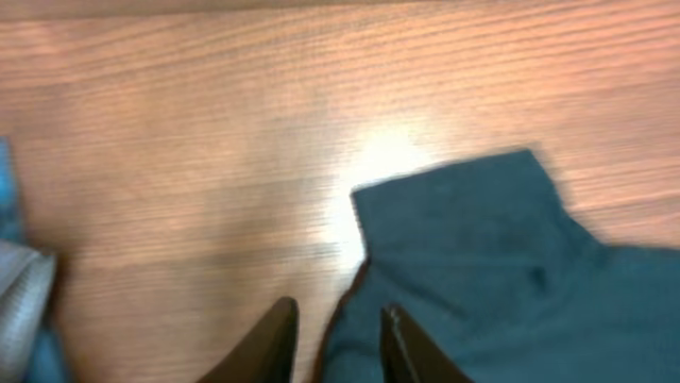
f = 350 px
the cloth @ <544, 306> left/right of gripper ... right
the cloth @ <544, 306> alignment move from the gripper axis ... 13.6 cm to the right, 9.7 cm down
